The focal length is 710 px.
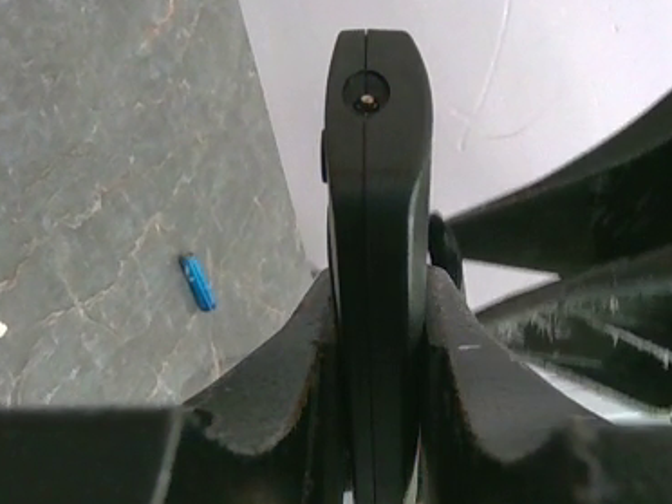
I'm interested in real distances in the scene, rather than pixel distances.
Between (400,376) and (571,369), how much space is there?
5.53 inches

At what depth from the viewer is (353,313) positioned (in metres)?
0.09

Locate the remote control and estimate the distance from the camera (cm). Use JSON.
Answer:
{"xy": [378, 159], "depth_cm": 8.2}

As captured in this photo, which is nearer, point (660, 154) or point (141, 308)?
point (660, 154)

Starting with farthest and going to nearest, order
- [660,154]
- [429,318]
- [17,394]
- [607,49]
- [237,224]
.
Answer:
[607,49], [237,224], [17,394], [660,154], [429,318]

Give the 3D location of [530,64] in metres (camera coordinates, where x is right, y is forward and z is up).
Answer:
(0.203, 0.714, 0.196)

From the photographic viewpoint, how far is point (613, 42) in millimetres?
695

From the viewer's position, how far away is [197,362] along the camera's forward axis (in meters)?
0.47

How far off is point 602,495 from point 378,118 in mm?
58

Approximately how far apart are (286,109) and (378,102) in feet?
2.24

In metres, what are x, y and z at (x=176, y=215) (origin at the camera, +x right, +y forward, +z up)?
(-0.105, 0.479, 0.025)

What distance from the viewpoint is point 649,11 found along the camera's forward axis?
0.68 meters

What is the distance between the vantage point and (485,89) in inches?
28.63

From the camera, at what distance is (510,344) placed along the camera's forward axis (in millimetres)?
215

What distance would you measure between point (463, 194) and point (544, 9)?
0.21 m

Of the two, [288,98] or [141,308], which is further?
[288,98]

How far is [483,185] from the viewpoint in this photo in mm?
759

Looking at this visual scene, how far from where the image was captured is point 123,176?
1.381 feet
